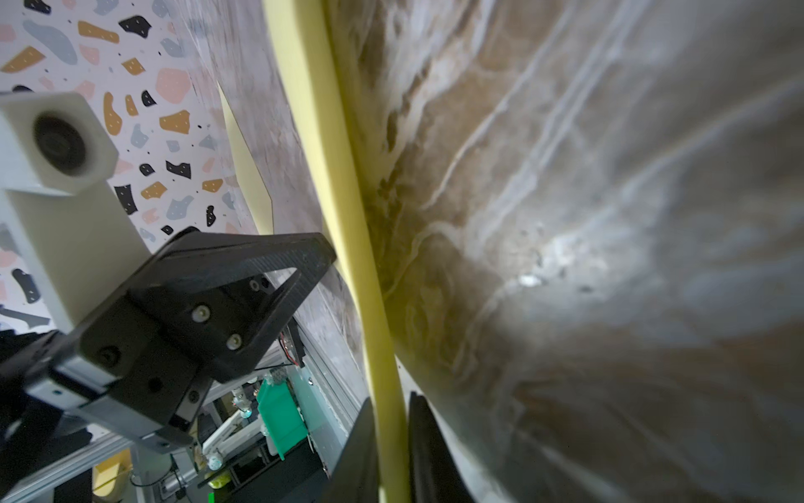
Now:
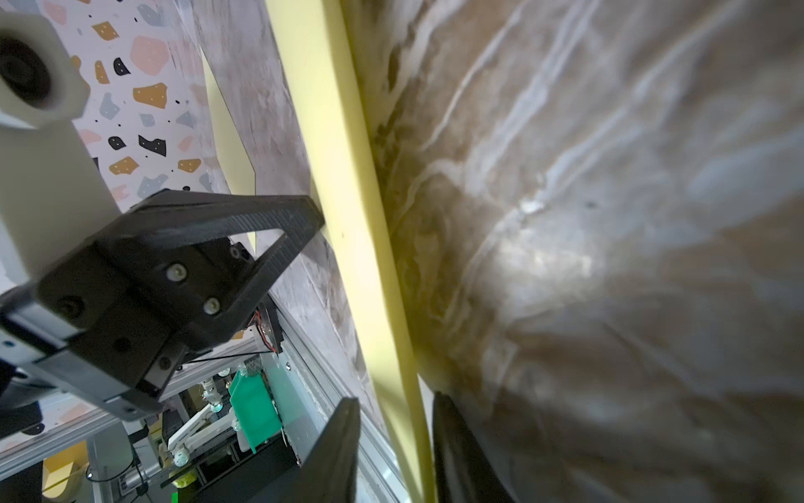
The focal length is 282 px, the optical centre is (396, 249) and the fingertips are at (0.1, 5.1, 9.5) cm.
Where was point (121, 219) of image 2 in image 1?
[149, 265]
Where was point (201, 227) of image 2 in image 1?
[221, 272]
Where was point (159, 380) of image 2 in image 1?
[189, 413]
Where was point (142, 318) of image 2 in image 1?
[172, 357]
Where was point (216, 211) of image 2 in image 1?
[234, 255]
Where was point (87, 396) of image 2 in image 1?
[125, 434]
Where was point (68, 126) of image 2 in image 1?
[103, 186]
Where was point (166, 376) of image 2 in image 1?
[196, 408]
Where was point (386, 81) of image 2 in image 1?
[386, 141]
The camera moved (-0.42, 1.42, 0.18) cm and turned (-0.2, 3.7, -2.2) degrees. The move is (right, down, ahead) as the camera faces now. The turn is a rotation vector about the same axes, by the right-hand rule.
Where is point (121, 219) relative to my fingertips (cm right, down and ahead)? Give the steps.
Same point in image 1: (149, 265)
Lens distortion: small, but non-square pixels can throw off triangulation
Estimated depth ≈ 12.2 cm
Right of the camera = (x − centre x) × depth / focal length = (121 − 396) × 12.2 / 282 = -11.9 cm
Down from the camera = (y − centre y) × depth / focal length = (219 − 249) × 12.2 / 282 = -1.3 cm
Offset = (right, down, depth) − fingertips = (-11.9, -1.3, 12.2) − (0.1, 5.1, 9.5) = (-12.0, -6.4, 2.7) cm
Would the fingertips close on that exact spot? no
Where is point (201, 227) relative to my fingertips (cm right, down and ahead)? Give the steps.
Same point in image 1: (221, 272)
Lens distortion: small, but non-square pixels can throw off triangulation
Estimated depth ≈ 11.9 cm
Right of the camera = (x − centre x) × depth / focal length = (201 − 396) × 11.9 / 282 = -8.2 cm
Down from the camera = (y − centre y) × depth / focal length = (227 − 249) × 11.9 / 282 = -0.9 cm
Offset = (right, down, depth) − fingertips = (-8.2, -0.9, 11.9) − (0.1, 5.1, 9.5) = (-8.3, -6.0, 2.4) cm
Would the fingertips close on that exact spot? no
